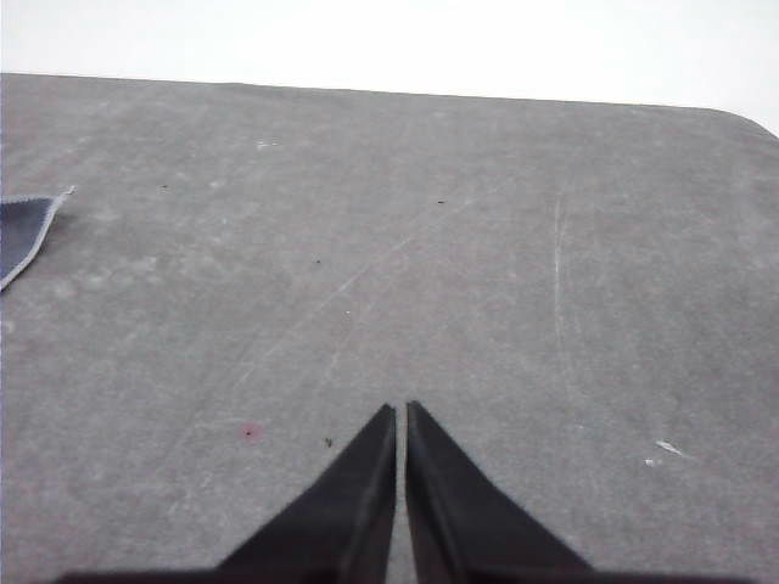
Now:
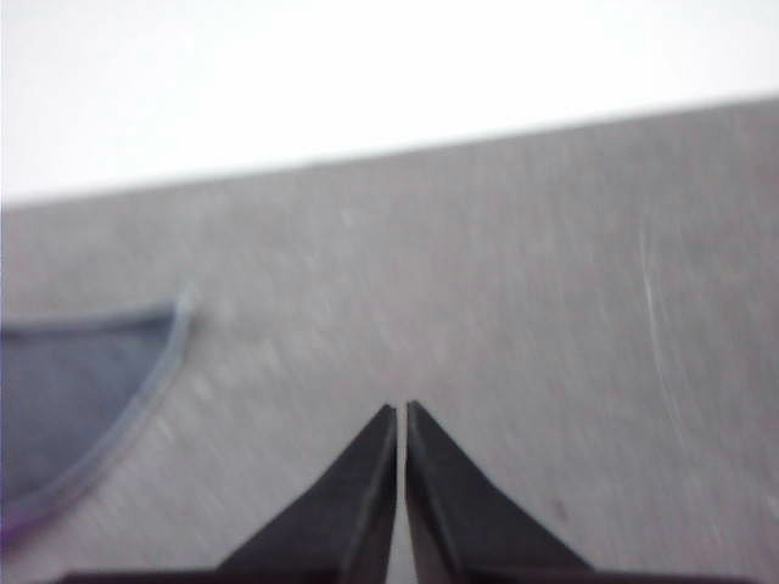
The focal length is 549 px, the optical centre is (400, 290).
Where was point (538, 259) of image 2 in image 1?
[456, 215]
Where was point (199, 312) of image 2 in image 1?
[71, 212]
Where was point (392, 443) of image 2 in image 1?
on the gripper
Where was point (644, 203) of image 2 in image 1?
[563, 181]
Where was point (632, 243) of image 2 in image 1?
[548, 214]
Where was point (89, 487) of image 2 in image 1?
out of view
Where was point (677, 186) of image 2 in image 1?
[595, 171]
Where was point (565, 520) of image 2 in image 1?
hidden
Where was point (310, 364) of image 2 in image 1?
[197, 282]
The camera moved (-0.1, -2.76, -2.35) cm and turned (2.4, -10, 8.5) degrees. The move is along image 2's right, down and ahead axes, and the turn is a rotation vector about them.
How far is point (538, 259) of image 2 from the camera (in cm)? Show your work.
In image 1: (456, 215)
Lens distortion: small
Without the rotation = (456, 215) rotated by (-2.4, 10, -8.5) degrees = (544, 221)
Parallax in y = 221 - 259 = -38 px
Pixels from centre = 221 - 290 = -69 px
Depth = (focal length * move down - pixels from centre * move ahead) / parallax = (549 * (-2.76) - (-69) * (-2.35)) / (-38) = (-1515.24 - 162.15) / (-38) = -1677.39 / (-38) = 44.1 cm
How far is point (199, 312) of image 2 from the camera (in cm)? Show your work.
In image 1: (71, 212)
Lens distortion: small
Without the rotation = (71, 212) rotated by (-2.4, 10, -8.5) degrees = (185, 279)
Parallax in y = 279 - 312 = -33 px
Pixels from centre = 279 - 290 = -11 px
Depth = (focal length * move down - pixels from centre * move ahead) / parallax = (549 * (-2.76) - (-11) * (-2.35)) / (-33) = (-1515.24 - 25.85) / (-33) = -1541.09 / (-33) = 46.7 cm
